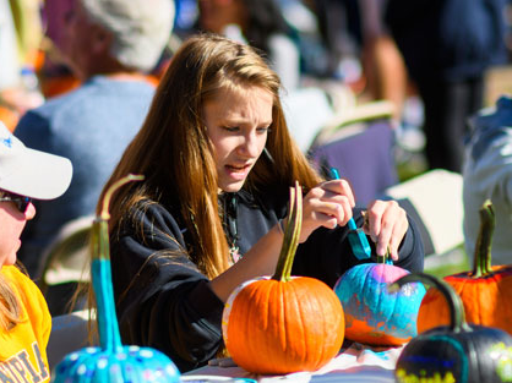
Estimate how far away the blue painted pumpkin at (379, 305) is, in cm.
340.0
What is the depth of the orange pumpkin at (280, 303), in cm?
328.6
